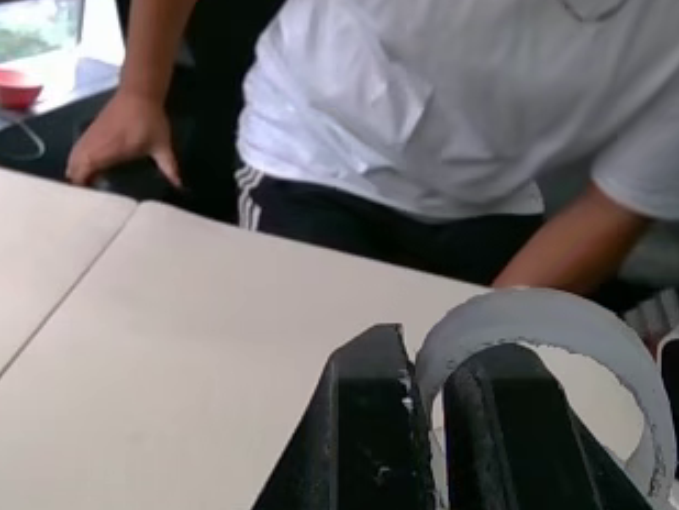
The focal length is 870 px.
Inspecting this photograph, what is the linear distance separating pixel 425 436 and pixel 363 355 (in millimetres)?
14

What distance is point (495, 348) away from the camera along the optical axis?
8.8cm

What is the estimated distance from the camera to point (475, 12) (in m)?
0.755

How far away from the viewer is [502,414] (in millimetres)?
76

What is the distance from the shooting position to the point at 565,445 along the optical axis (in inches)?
2.85

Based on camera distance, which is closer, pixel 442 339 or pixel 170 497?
pixel 442 339

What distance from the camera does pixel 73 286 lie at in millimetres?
537

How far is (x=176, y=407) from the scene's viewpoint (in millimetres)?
459

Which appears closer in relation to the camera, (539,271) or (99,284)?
(99,284)

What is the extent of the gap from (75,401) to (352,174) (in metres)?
0.484

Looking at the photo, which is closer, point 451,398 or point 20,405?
point 451,398

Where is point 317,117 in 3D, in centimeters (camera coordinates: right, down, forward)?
(-2.1, -13.5, 86.3)

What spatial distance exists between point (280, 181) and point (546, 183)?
10.96 inches

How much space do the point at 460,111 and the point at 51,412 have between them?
1.671 ft

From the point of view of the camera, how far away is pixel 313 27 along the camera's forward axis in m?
0.829

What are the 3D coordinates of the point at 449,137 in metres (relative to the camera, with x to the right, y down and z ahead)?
(0.105, -0.112, 0.836)

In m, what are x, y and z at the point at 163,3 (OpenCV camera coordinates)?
(-0.172, -0.246, 0.855)

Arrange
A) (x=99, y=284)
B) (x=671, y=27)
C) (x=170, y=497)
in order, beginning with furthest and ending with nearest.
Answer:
(x=671, y=27), (x=99, y=284), (x=170, y=497)

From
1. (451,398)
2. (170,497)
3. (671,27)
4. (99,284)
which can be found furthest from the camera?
(671,27)

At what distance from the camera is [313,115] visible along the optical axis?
86.4 centimetres

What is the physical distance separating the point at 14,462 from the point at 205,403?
0.107m

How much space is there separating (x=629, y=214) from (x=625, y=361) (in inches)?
31.37

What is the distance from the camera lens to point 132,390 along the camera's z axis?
464 millimetres
